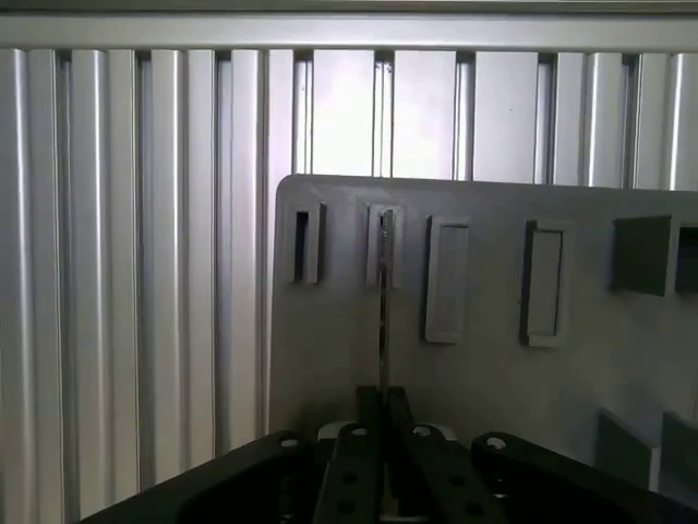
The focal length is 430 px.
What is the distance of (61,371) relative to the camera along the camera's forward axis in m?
0.218

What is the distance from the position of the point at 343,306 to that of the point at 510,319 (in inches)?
3.16

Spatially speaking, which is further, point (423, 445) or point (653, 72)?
point (653, 72)

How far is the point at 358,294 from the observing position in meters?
0.206

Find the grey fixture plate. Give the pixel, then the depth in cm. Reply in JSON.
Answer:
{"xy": [328, 361], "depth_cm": 20.8}

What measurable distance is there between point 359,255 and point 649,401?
15.7 centimetres

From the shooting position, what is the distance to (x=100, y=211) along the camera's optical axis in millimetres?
215

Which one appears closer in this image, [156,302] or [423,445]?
[423,445]

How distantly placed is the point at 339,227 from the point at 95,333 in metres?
0.136

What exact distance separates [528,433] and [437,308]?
3.07 inches

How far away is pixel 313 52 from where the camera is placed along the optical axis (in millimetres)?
210

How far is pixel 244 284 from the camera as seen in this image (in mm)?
215

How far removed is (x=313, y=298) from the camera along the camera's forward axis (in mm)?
207

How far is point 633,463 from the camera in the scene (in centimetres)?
17.9

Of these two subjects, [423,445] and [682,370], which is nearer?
[423,445]

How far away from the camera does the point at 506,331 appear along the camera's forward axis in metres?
0.204

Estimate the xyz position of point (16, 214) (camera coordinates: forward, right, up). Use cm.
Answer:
(21.5, -16.8, 2.7)

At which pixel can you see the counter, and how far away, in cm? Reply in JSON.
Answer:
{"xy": [132, 274], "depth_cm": 21.6}

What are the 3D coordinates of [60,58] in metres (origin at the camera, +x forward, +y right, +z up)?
(0.216, -0.146, 0.106)
